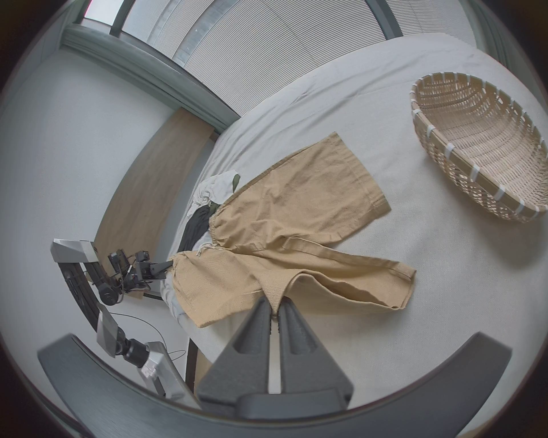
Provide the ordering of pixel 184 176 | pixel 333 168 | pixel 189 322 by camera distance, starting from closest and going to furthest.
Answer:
1. pixel 333 168
2. pixel 189 322
3. pixel 184 176

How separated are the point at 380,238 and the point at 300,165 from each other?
0.772ft

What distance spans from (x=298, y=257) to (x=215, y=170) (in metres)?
0.757

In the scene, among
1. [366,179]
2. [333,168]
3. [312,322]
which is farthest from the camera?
[333,168]

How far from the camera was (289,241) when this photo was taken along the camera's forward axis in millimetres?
247

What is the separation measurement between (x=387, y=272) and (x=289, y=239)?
154mm

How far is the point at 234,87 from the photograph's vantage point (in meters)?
0.935

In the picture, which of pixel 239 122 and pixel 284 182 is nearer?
pixel 284 182

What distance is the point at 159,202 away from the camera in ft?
2.757

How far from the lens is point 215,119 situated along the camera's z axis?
3.663 ft

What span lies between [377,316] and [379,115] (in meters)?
0.385

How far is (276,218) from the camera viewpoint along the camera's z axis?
32.8 centimetres

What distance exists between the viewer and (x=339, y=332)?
0.161m

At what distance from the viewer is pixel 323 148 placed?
314 millimetres

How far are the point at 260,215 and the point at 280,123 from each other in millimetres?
404

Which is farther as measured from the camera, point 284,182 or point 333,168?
point 284,182

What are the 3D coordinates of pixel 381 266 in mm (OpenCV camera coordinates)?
(137, 60, 157)

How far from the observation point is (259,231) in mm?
309

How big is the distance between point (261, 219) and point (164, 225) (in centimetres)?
86.4

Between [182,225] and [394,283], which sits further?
[182,225]

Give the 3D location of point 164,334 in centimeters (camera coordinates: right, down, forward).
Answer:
(-77.0, 81.2, 72.8)

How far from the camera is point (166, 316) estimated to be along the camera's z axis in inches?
30.65

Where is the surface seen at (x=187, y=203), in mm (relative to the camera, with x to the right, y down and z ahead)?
(-653, -121, 1022)
